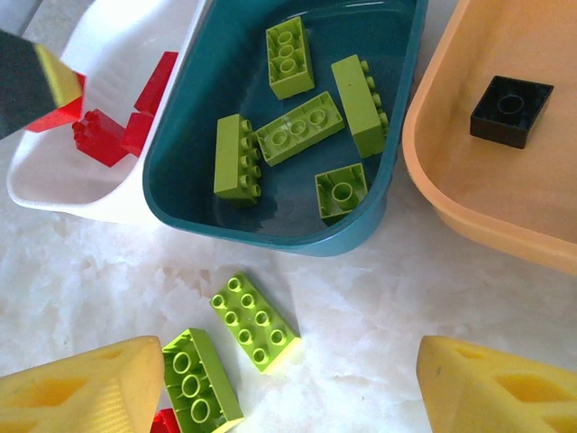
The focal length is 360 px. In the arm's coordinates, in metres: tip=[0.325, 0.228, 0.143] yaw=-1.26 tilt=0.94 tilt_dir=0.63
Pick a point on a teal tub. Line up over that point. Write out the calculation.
Teal tub: at (207, 63)
Going straight down, the gripper lands at: (378, 367)
Error right in the picture ≈ -0.097 m
Error up in the picture ≈ 0.218 m
Picture right, in the arm's axes = (cos(yaw), sin(yaw)) = (cos(-1.26), sin(-1.26)) = (0.306, -0.952)
Picture up, in the arm's axes = (-sin(yaw), cos(yaw)) = (0.952, 0.306)
Move = error right * picture right + error up * picture up = -0.097 * (0.306, -0.952) + 0.218 * (0.952, 0.306) = (0.178, 0.159) m
Goal = tip + move = (0.325, 0.228) + (0.178, 0.159) = (0.503, 0.387) m
Distance to move = sqrt(0.178^2 + 0.159^2) = 0.239 m
Lined up already (within 0.02 m)? 0.239 >= 0.02, so no
